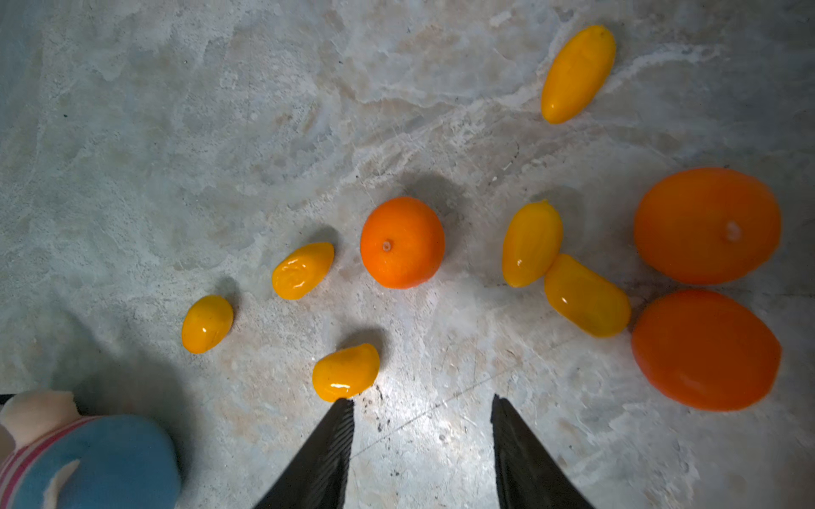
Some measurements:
* **the tangerine at <403, 232> forward distance from tips along the approach axis (metres):** 0.058
* **TCP line-up move for the tangerine at <403, 232> (metres; count right and up as positive):** [-0.006, +0.037]
